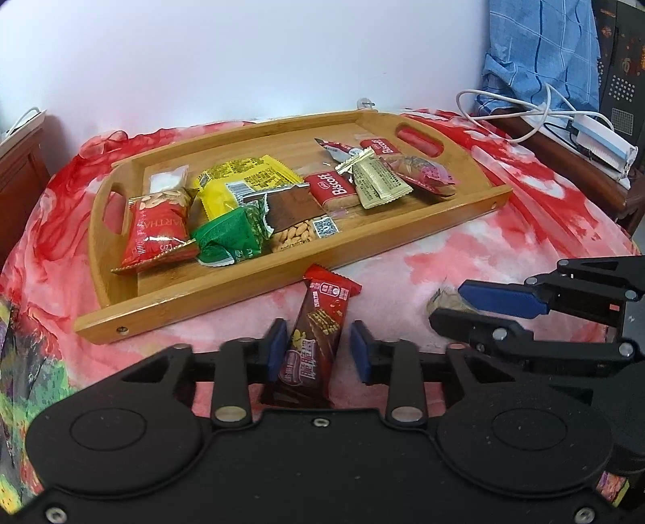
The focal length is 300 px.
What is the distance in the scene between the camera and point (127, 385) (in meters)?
0.061

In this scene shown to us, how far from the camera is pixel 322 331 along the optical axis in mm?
151

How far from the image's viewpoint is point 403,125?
1.155 feet

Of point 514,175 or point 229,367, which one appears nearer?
point 229,367

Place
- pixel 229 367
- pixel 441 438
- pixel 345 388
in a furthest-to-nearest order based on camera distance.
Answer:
pixel 345 388
pixel 229 367
pixel 441 438

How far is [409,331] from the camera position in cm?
17.3

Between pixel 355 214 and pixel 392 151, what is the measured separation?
5.02 inches

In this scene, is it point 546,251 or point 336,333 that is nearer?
point 336,333

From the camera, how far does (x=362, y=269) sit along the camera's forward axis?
0.680 ft

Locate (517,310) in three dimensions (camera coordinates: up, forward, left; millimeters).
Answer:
(-32, 145, -114)

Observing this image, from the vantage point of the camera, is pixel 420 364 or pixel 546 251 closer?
pixel 420 364

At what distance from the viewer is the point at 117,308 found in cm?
14.5

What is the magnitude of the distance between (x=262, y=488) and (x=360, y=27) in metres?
0.641

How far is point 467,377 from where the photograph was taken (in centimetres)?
7.2

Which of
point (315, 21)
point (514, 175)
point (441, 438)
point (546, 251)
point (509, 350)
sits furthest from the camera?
point (315, 21)

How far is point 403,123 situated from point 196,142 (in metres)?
0.261

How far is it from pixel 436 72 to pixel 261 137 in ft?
1.533

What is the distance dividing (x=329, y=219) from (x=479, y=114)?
0.603 metres

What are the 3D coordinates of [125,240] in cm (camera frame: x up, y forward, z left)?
(1.1, 20.2, 15.4)

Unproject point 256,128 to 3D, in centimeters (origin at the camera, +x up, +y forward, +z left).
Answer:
(16.2, 35.7, 8.2)

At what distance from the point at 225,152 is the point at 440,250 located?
0.857 feet

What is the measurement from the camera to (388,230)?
201 mm

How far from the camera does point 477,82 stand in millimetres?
586
